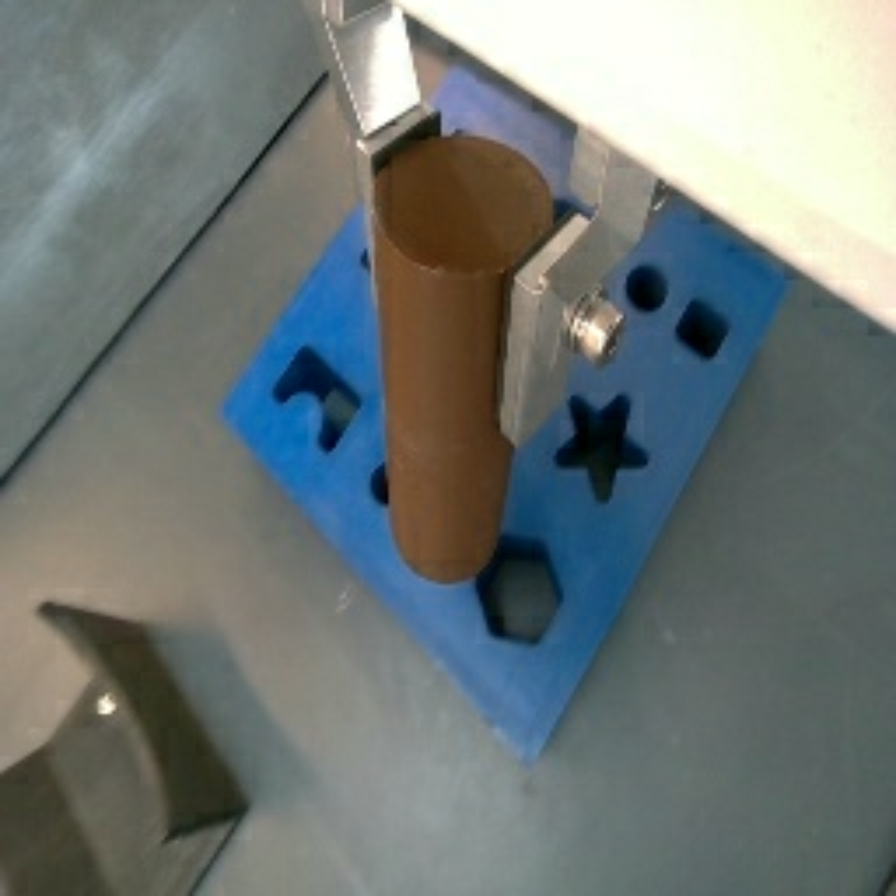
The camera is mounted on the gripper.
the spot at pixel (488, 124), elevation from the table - 5 centimeters
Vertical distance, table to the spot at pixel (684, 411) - 5 centimeters
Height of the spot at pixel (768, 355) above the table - 0 centimeters
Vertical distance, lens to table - 32 centimeters
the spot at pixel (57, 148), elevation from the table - 7 centimeters
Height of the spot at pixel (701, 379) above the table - 5 centimeters
